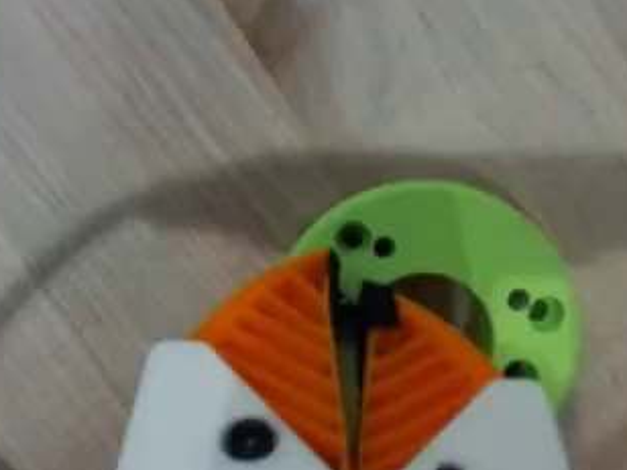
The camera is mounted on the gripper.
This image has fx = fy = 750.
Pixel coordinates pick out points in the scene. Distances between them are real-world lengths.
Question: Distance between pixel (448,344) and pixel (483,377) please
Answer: Estimated: 0.4 in.

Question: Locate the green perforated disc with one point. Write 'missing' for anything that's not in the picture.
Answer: (495,265)

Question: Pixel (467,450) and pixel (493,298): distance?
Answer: Estimated: 2.5 in.

